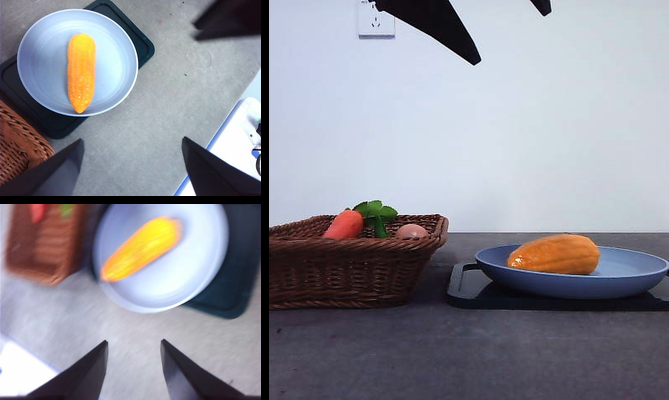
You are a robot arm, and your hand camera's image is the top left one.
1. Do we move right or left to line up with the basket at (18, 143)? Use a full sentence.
For alignment with the basket at (18, 143), the direction of travel is left.
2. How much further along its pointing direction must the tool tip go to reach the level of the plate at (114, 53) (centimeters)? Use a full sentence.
Measured along the approach axis, the fingertips are short of the plate at (114, 53) by 26.9 cm.
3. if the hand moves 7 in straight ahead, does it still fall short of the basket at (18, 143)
no
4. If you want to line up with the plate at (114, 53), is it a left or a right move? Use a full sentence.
For alignment with the plate at (114, 53), the direction of travel is left.
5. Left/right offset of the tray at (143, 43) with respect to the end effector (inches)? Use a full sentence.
The left/right gap between the gripper fingers and the tray at (143, 43) measures 0.8 in right.
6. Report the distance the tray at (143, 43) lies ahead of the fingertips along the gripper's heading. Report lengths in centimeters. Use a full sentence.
The remaining forward travel before the fingers are even with the tray at (143, 43) is 30.5 cm.
